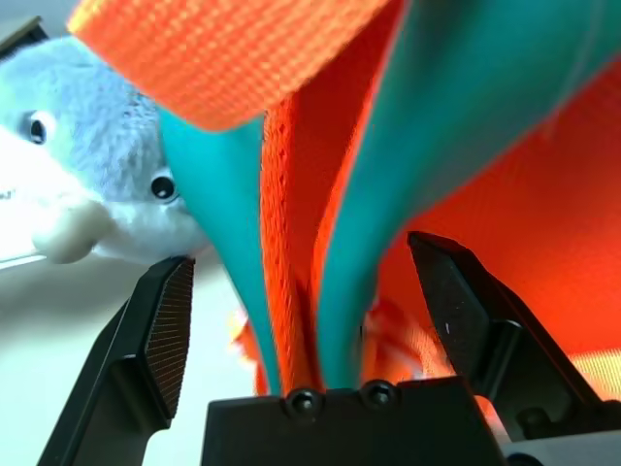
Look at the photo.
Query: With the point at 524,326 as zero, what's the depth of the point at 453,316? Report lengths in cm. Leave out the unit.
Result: 2.1
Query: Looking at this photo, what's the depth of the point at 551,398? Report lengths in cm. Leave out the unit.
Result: 7.7
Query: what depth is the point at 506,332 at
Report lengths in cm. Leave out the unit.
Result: 8.9
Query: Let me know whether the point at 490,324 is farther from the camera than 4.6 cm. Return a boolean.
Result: true
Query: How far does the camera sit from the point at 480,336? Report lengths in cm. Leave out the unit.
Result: 9.3
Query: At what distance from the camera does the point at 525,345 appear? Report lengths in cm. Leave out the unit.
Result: 8.5
